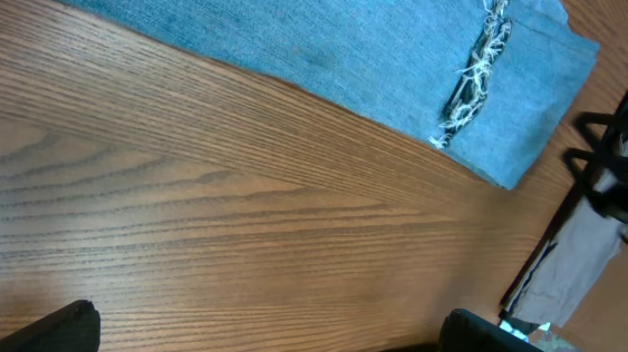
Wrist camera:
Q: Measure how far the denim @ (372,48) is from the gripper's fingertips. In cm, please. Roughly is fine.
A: The gap between the jaw tips and the denim @ (372,48) is about 24 cm.
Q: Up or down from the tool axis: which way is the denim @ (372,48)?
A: To aim directly at the denim @ (372,48), the end effector must shift, in its own frame, up.
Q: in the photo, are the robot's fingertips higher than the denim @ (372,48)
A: No.
